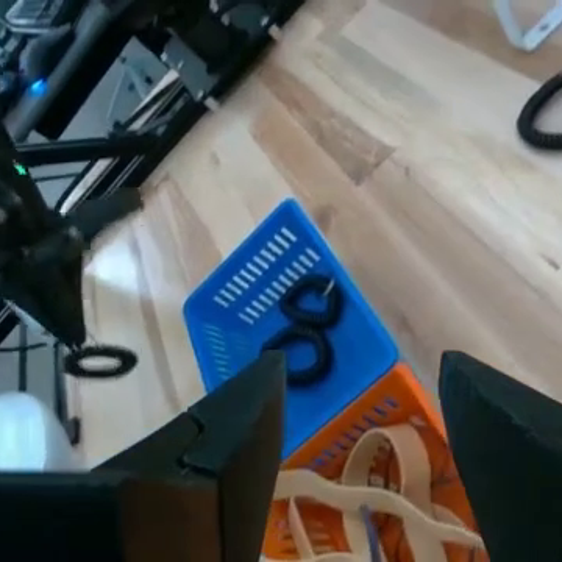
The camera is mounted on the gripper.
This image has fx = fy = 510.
The left/right displacement of the blue basket located at <233, 317> relative to the tool tip is 2.9 in left.
Measured along the approach axis, the fingertips are short of the blue basket located at <233, 317> by 9.8 in.
